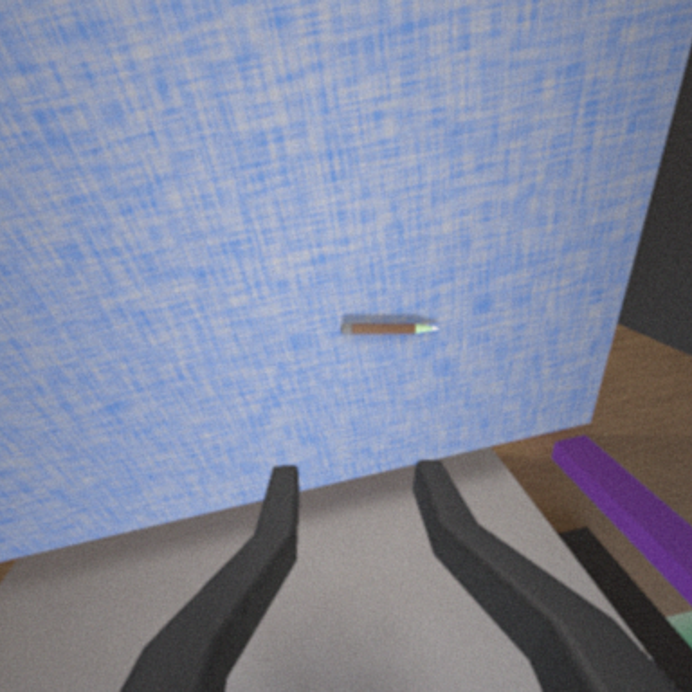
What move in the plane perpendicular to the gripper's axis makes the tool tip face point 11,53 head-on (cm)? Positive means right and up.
-20.3, +15.4
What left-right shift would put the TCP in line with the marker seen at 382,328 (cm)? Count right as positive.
+5.5
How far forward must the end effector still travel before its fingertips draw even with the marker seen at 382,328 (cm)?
22.4
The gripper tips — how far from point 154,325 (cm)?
27.5
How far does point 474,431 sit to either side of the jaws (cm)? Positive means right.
+19.2
